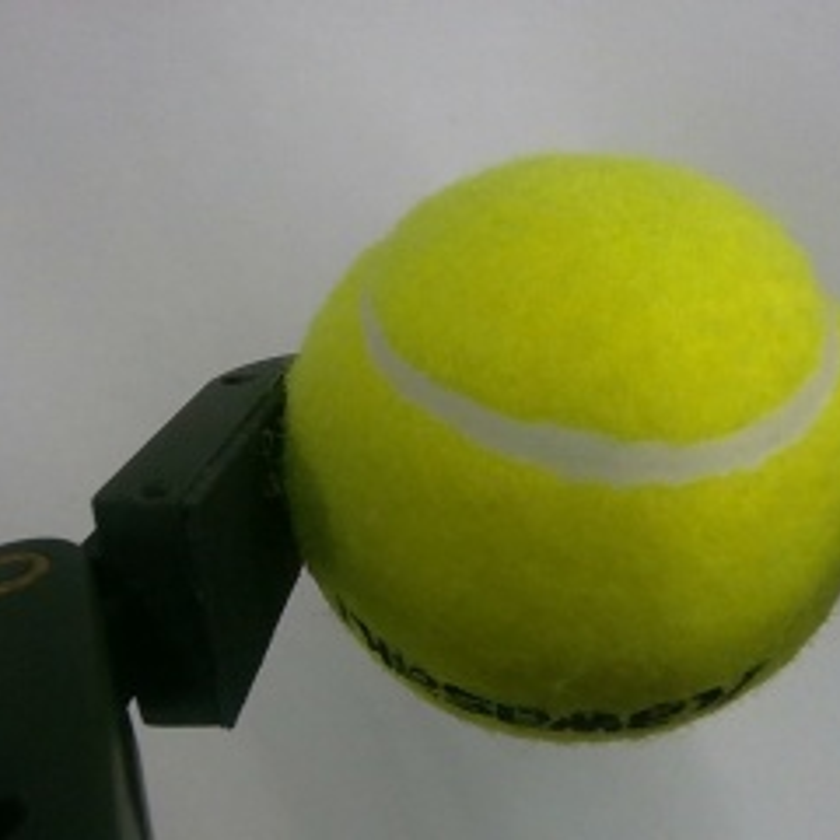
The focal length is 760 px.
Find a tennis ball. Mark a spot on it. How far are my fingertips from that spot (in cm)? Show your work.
Where the fingertips would meet: at (573, 463), depth ≈ 11.2 cm
Tennis ball: at (582, 453), depth ≈ 6.7 cm
Forward = object depth − fingertip depth = 6.7 − 11.2 = -4.5 cm
Right of the fingertips ≈ -0.3 cm
Down from the fingertips ≈ -0.4 cm
Distance = √(forward² + right² + down²) = √((-4.5)² + (-0.3)² + (-0.4)²) = 4.5 cm
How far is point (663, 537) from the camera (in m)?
0.067
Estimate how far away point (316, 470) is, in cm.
8.2
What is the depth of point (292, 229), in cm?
23.2
